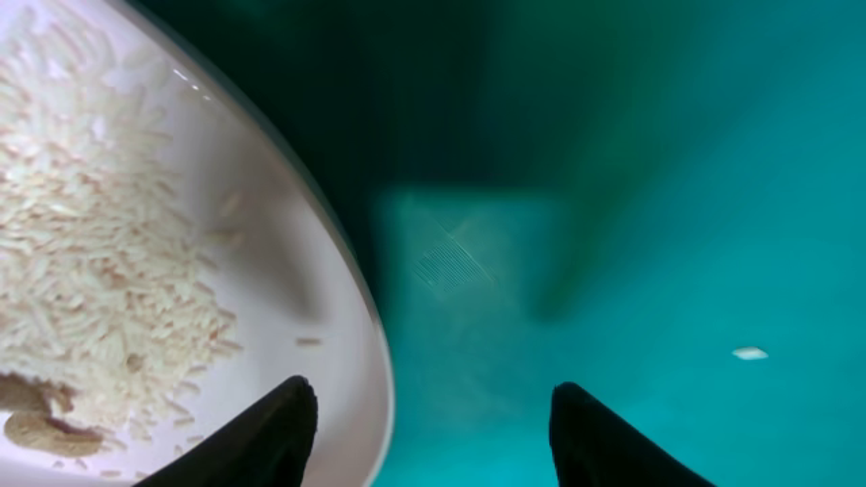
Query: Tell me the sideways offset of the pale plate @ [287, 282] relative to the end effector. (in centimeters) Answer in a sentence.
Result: The lateral shift required before the jaws line up with the pale plate @ [287, 282] is 3.2 cm to the left.
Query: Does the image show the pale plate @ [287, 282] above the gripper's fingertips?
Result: Yes.
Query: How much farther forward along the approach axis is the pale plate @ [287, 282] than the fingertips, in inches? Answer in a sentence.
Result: The gripper's remaining advance to be level with the pale plate @ [287, 282] is 0.5 in.
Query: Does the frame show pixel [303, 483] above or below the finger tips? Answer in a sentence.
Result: In the frame, pixel [303, 483] is below the finger tips.
